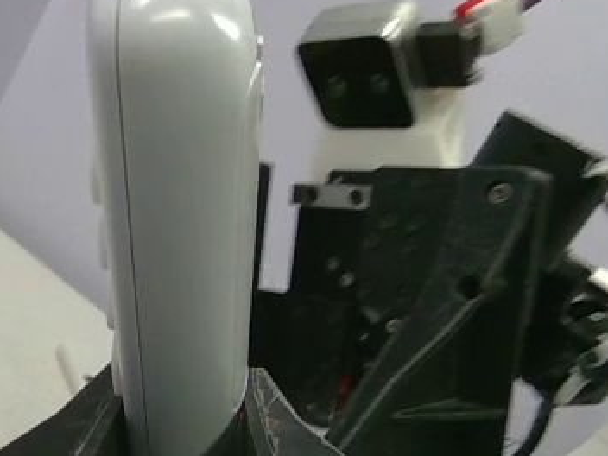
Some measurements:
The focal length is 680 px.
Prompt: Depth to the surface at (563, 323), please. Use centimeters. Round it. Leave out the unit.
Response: 33

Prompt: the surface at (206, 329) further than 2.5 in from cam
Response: yes

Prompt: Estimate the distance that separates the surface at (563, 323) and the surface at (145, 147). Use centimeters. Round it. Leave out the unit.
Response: 28

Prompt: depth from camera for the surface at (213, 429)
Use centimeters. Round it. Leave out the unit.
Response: 11

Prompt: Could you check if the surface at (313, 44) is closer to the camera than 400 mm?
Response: yes

